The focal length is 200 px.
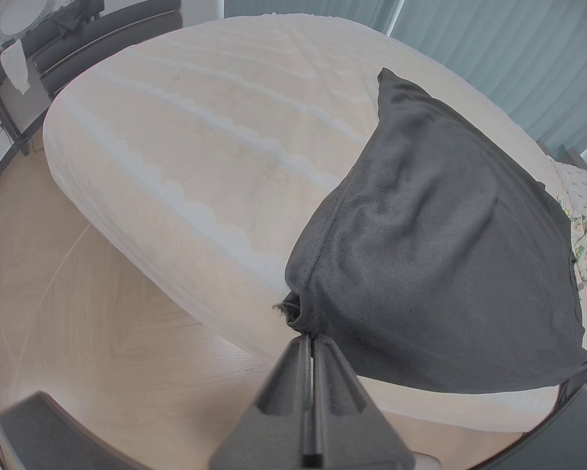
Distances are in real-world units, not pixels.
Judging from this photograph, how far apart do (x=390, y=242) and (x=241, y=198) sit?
99 mm

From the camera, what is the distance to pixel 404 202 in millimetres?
129

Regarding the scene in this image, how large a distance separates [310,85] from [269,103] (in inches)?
2.88

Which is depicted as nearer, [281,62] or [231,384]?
[281,62]

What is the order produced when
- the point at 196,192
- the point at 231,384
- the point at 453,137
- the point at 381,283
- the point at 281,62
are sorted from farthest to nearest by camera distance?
1. the point at 231,384
2. the point at 281,62
3. the point at 453,137
4. the point at 196,192
5. the point at 381,283

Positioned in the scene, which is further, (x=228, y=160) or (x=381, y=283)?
(x=228, y=160)

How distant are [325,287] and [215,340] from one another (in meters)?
0.472

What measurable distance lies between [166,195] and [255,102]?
12.9 cm

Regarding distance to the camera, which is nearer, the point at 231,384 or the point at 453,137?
the point at 453,137

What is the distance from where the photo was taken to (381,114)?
188mm

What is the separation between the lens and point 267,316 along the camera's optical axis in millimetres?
108

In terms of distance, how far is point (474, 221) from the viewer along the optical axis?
0.433ft

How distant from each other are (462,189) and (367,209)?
0.123 metres

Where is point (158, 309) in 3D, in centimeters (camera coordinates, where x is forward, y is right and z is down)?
(45.5, -36.6, 19.6)

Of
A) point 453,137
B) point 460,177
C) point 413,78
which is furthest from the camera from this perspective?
point 413,78

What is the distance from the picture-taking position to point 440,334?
98 millimetres

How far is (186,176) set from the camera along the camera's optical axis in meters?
0.128

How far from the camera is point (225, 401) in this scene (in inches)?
15.04

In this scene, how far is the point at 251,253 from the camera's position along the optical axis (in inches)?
4.45

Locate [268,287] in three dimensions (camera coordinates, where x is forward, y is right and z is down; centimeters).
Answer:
(10.8, -1.4, 2.9)

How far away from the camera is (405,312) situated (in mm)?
100

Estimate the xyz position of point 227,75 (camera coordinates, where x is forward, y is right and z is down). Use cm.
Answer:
(19.8, -8.5, -19.7)

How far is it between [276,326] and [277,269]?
0.034 meters
